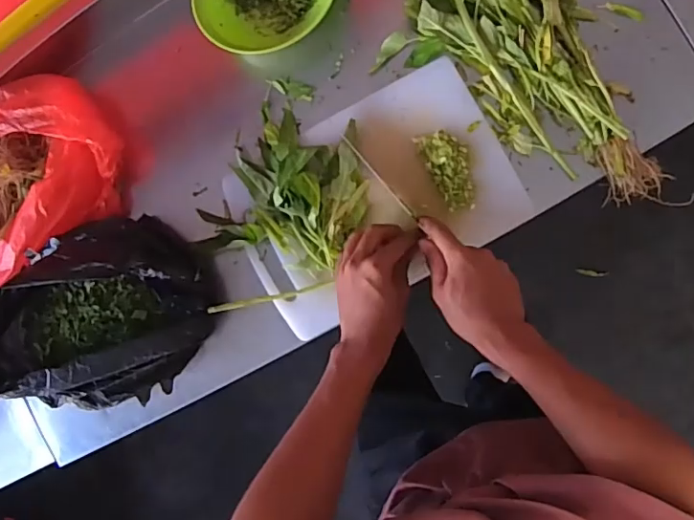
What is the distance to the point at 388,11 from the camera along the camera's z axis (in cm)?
64.2

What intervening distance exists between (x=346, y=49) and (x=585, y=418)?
0.474m

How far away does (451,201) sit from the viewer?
2.040ft

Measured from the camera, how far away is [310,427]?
18.71 inches

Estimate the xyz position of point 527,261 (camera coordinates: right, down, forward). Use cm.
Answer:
(46.7, 0.7, 147.9)

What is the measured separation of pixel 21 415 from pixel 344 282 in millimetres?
518

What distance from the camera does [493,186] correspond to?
62.6 cm

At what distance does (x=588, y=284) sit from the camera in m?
1.456

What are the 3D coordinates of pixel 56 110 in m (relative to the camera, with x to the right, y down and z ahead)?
(-0.347, -0.166, 0.616)

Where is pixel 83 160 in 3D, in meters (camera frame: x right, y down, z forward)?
(-0.315, -0.110, 0.639)

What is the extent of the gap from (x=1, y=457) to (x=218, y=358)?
41.7cm

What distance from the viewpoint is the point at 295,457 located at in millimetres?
452

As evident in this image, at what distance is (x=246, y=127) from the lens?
67.3 centimetres

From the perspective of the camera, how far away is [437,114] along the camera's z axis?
62.9 cm

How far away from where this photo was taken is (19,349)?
0.701 meters

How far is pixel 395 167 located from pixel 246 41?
239 mm
